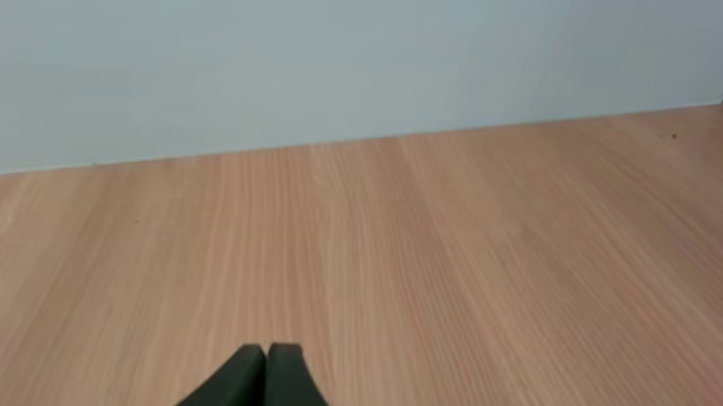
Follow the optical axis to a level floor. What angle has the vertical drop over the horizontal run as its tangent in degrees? 33
